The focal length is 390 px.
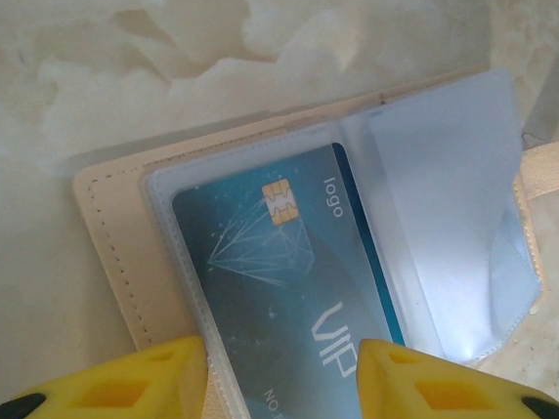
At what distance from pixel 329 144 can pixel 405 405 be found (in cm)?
7.4

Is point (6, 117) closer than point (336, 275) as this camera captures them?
Yes

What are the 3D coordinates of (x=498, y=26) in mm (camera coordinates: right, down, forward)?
(102, -85, 178)

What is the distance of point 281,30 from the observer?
12.2cm

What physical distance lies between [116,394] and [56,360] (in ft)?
0.078

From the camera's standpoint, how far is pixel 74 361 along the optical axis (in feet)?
0.283

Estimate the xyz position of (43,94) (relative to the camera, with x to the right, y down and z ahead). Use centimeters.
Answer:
(-5.5, -2.7, 8.9)

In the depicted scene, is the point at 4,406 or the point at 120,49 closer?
the point at 4,406

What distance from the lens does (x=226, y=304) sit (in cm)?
9.5

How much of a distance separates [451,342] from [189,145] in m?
0.108

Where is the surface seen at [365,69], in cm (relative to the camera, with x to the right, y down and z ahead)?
(3.0, -4.9, 13.7)

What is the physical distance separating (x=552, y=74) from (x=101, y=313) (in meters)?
0.231

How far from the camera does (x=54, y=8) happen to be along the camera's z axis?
0.092 m

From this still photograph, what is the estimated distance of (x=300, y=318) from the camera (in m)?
0.104

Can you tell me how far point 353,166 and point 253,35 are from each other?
0.163 feet

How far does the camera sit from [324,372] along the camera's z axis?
108 mm

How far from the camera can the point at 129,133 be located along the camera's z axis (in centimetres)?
9.7

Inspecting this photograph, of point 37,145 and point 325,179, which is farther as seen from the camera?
point 325,179

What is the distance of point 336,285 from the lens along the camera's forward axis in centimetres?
11.1

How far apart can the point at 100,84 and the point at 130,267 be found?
0.046m

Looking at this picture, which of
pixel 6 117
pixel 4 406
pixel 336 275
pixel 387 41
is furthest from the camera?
pixel 387 41

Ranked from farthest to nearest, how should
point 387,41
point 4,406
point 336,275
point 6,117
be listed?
1. point 387,41
2. point 336,275
3. point 6,117
4. point 4,406

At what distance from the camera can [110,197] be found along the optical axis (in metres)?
0.094
